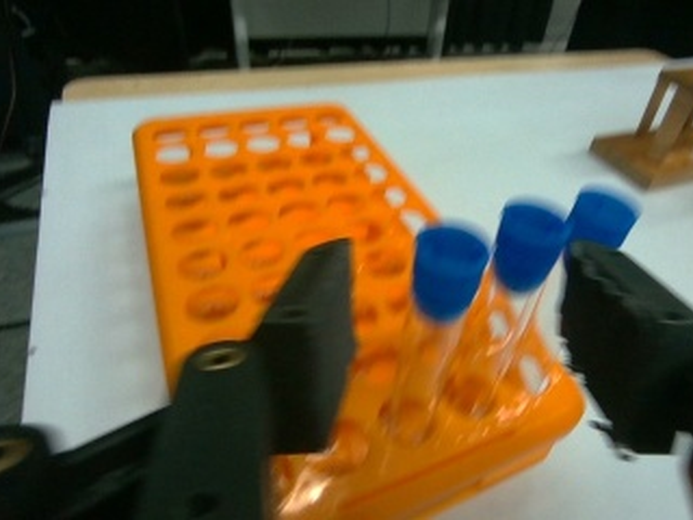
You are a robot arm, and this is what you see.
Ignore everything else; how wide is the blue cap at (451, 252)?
about 1.4 centimeters

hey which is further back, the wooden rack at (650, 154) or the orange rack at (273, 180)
the wooden rack

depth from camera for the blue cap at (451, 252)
about 10.2 centimeters

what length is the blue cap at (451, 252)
about 2.1 centimeters

